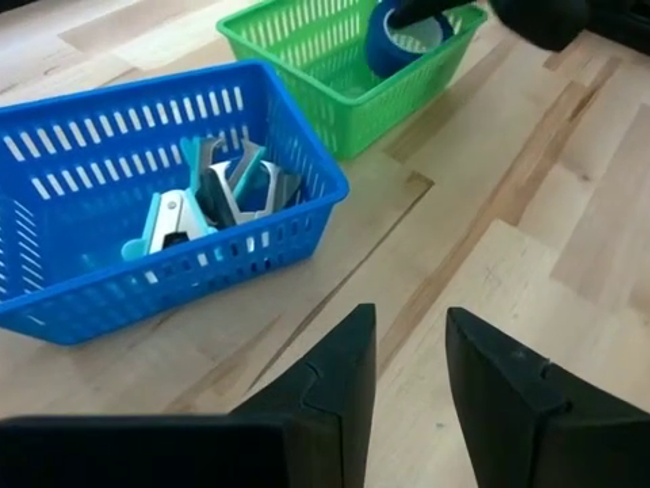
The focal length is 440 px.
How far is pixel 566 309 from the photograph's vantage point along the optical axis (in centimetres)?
22.5

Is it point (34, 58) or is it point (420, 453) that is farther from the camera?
point (34, 58)

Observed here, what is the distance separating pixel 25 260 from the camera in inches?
8.59

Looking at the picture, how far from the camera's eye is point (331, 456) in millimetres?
53

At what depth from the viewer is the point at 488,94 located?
1.105ft

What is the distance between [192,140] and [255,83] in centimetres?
4.8

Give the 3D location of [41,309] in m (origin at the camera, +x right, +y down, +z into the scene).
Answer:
(-0.104, 0.024, 0.173)

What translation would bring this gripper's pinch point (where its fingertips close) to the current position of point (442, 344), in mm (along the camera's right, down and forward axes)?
(37, 30, 106)

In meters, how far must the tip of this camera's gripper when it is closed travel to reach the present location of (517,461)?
0.047

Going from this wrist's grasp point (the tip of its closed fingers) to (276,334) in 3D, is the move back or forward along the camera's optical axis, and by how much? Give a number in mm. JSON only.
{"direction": "forward", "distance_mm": 109}

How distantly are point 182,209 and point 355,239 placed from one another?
9.3cm

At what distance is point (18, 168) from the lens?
0.235 meters

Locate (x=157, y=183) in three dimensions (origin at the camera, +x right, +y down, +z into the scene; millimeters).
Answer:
(-97, -35, 269)

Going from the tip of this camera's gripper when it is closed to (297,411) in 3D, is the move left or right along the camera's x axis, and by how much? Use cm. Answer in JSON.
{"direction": "left", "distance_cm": 2.6}

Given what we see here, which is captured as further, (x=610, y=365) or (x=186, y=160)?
(x=186, y=160)

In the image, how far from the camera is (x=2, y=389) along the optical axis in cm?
20.2

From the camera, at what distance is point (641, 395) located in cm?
19.7

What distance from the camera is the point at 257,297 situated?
228 millimetres

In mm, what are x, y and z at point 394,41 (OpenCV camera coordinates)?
(48, -138, 295)

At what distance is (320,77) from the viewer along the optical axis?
33.8cm

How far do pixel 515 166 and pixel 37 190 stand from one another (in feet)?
0.937

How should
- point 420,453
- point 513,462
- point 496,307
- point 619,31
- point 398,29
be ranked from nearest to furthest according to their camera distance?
1. point 513,462
2. point 420,453
3. point 496,307
4. point 398,29
5. point 619,31

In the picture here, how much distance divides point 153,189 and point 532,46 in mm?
344

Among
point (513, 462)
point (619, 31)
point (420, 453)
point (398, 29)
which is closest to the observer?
point (513, 462)

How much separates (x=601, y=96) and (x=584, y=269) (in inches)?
7.36

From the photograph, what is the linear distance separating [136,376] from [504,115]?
295mm
